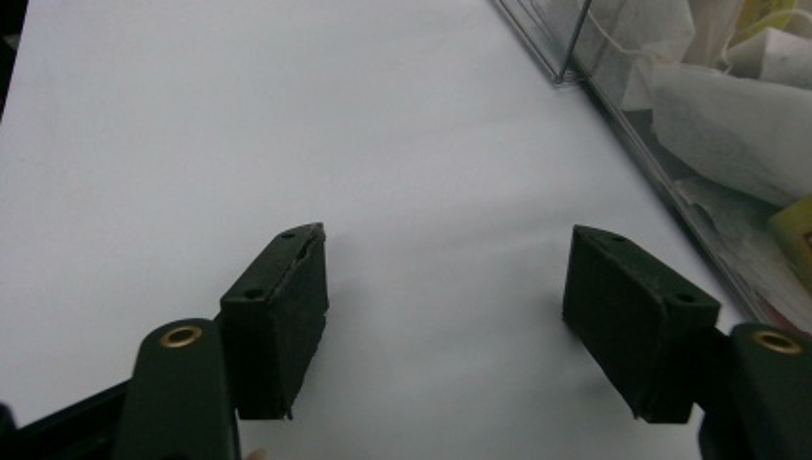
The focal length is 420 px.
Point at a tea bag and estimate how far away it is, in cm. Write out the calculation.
Location: (732, 121)
Edge pixels: (720, 183), (742, 80)
Size in pixels = √((742 - 720)² + (183 - 80)²) = 105 px
True size ≈ 2.5 cm
Distance from the camera = focal length × true size / size in pixels = 420 × 2.5 / 105 = 10.0 cm
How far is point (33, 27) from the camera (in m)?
0.172
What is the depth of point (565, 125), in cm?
14.1
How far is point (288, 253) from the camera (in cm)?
8.0
